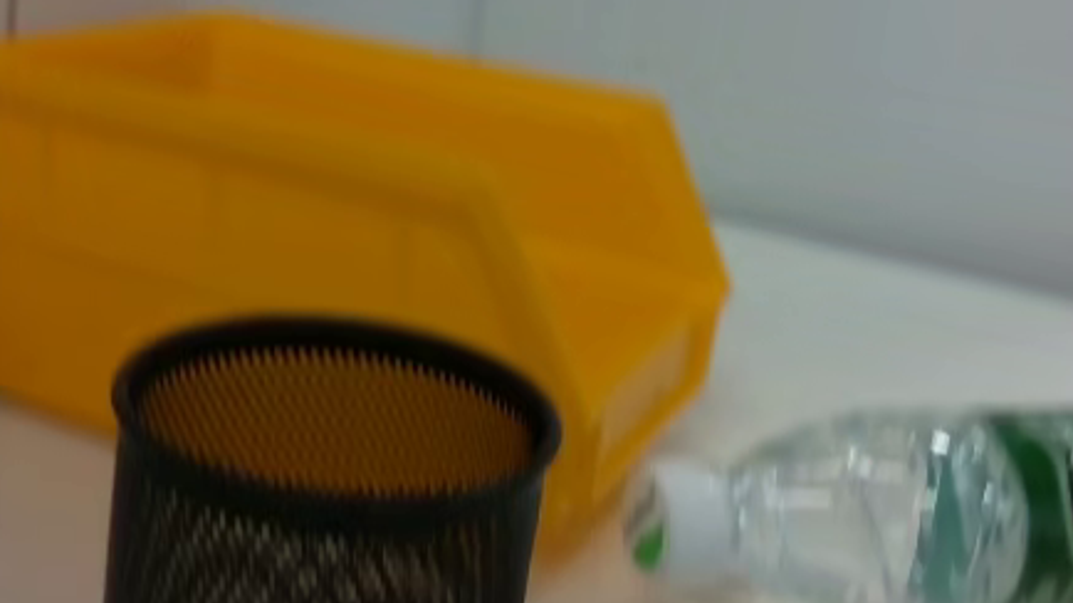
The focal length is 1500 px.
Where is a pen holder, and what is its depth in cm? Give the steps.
Location: (322, 586)
Endpoints: (109, 544), (528, 567)
Size in the image = √((528 − 109)² + (567 − 544)²) = 420 px
Physical size ≈ 7.4 cm
Distance = focal length × physical size ÷ size in the image = 1500 × 7.4 ÷ 420 = 26.4 cm
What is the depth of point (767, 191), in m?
0.813
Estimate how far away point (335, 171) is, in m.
0.400
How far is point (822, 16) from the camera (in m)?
0.785
